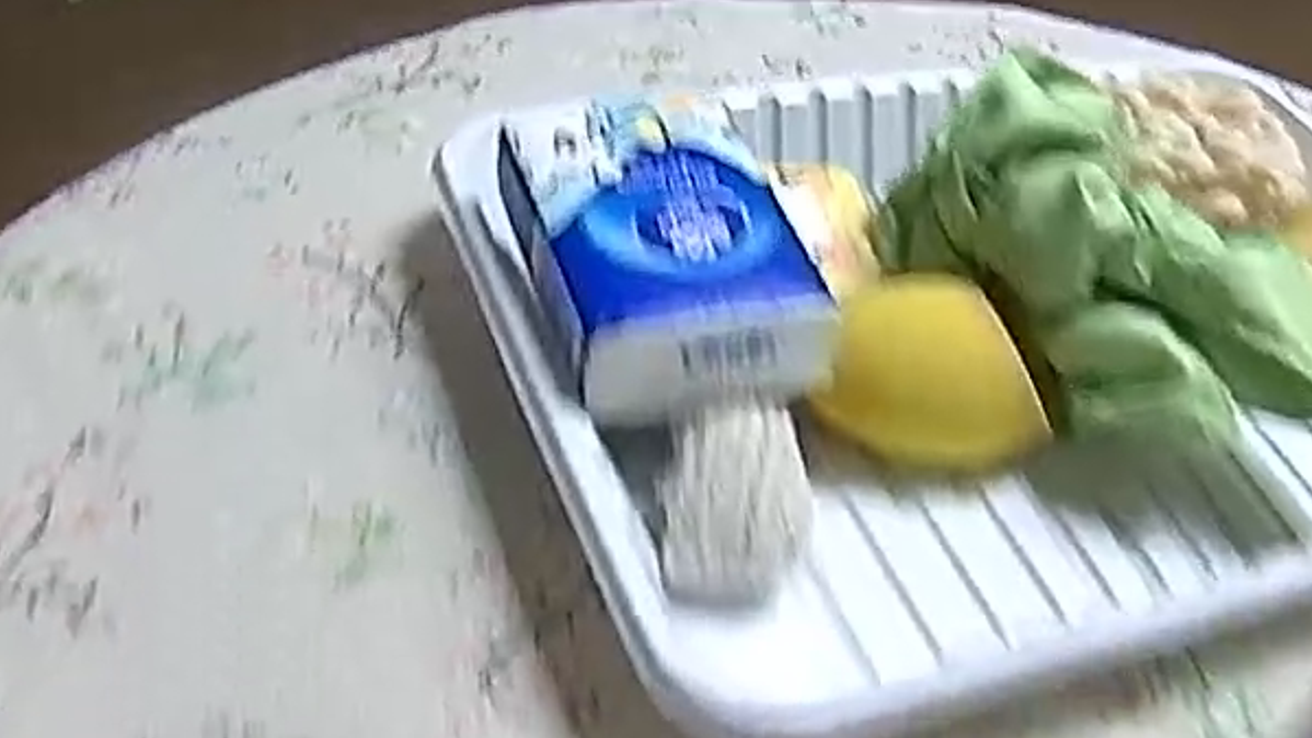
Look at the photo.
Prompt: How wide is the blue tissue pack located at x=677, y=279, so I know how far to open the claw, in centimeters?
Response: Roughly 6cm.

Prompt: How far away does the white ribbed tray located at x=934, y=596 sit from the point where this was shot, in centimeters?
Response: Roughly 27cm.

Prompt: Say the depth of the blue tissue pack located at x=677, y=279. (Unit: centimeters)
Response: Roughly 26cm.

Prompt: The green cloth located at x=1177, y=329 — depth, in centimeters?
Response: Roughly 28cm.

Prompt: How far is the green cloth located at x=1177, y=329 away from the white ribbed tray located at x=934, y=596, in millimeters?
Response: Roughly 81mm.

